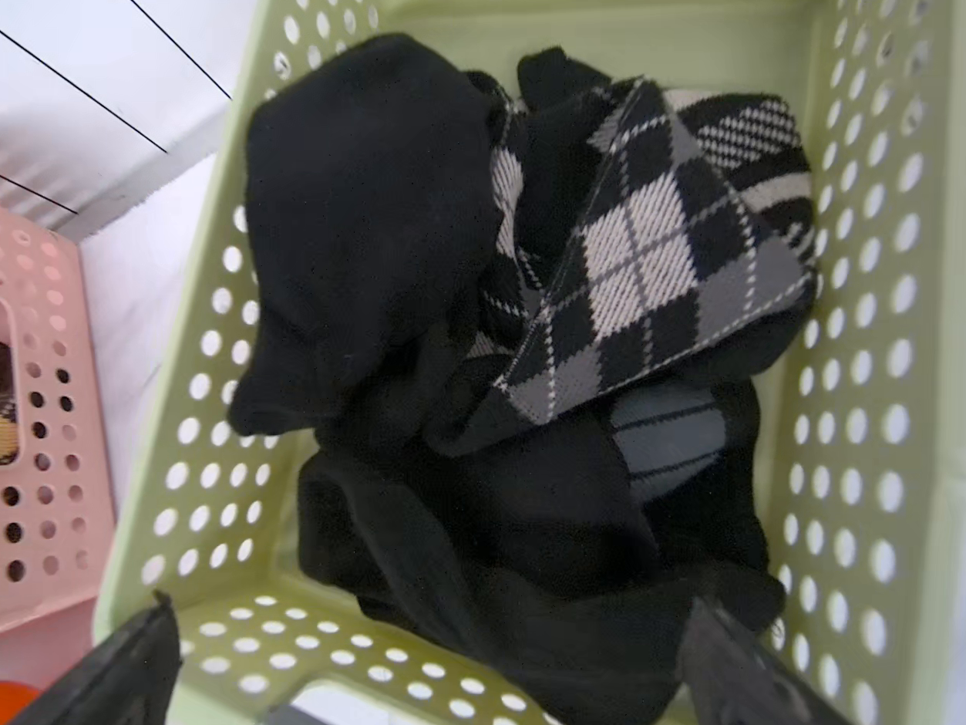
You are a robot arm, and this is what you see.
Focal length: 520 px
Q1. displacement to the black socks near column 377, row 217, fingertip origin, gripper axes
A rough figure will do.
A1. 0.02 m left, 0.05 m up, 0.10 m forward.

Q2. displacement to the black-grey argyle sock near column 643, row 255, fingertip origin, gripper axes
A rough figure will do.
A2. 0.07 m right, 0.04 m up, 0.10 m forward.

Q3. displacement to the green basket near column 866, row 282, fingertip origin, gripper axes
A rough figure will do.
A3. 0.12 m right, 0.04 m up, 0.07 m forward.

